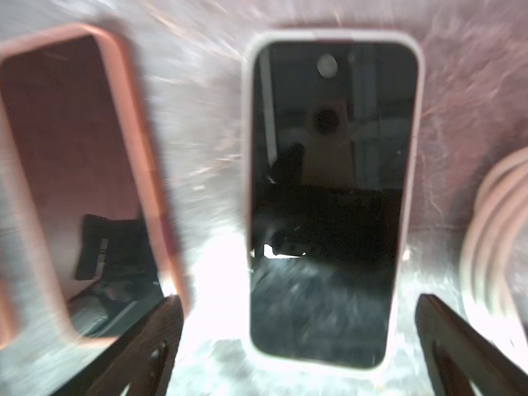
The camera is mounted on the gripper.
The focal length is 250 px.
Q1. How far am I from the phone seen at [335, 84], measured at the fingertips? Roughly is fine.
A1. Roughly 90 millimetres.

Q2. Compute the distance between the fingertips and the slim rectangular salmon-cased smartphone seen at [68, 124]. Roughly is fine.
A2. Roughly 143 millimetres.

